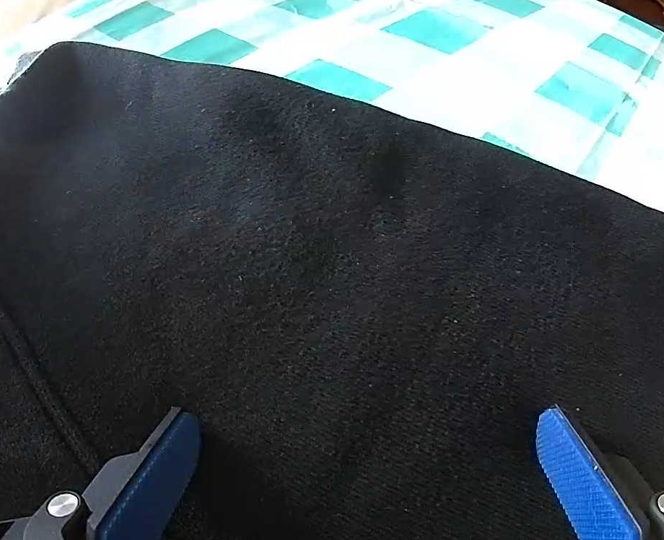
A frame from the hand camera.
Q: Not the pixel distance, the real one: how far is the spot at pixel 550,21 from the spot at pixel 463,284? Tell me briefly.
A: Roughly 30.2 cm in a straight line.
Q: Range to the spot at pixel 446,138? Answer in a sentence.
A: The spot at pixel 446,138 sits about 16.3 cm away.
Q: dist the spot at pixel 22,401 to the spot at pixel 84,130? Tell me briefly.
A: 13.1 cm
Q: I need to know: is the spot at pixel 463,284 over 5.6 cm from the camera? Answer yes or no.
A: yes
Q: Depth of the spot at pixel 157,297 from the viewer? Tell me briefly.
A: 13.8 cm.
